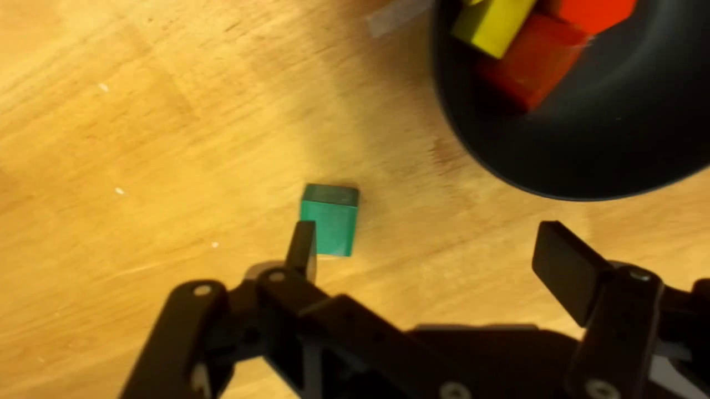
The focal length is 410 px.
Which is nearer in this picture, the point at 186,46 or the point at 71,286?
the point at 186,46

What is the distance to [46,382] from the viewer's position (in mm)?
392

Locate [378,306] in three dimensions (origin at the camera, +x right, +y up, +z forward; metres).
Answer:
(0.018, -0.085, 0.332)

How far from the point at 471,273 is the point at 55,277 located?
0.334 m

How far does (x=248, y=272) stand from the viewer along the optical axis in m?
0.319

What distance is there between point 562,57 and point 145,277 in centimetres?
32.9

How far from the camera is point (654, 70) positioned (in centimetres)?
23.0

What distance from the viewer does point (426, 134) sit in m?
0.264

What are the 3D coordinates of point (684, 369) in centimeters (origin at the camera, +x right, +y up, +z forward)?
(9.1, -4.7, 11.3)

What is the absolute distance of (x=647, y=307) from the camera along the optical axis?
0.094m

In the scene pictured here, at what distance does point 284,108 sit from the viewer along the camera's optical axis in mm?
260

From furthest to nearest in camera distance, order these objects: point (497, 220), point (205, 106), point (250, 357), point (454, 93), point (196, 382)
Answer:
1. point (497, 220)
2. point (205, 106)
3. point (454, 93)
4. point (250, 357)
5. point (196, 382)

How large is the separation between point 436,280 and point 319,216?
115 millimetres

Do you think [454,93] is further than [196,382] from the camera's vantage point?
Yes

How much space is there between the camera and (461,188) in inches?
11.05

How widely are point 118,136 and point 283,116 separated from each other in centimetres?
11.3

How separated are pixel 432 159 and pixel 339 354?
20.3 cm

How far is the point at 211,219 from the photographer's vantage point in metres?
0.300

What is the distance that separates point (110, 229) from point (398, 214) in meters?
0.217

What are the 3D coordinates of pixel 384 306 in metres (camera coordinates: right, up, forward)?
(0.022, -0.086, 0.332)

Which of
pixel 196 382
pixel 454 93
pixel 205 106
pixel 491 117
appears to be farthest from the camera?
pixel 205 106

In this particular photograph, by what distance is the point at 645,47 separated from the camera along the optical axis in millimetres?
230

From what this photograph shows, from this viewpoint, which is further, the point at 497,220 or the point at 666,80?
the point at 497,220
